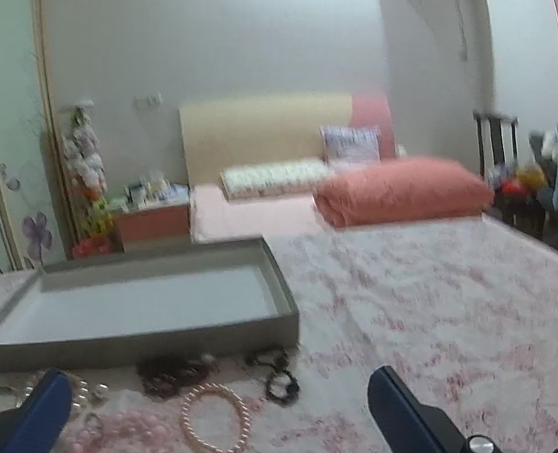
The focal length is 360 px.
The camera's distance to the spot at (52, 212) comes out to 1.92 m.
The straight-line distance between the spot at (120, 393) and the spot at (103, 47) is 2.44 m.
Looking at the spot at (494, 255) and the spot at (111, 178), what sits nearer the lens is the spot at (494, 255).
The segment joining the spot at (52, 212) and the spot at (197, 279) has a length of 1.99 m.
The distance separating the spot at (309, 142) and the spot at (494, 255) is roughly 2.03 m.
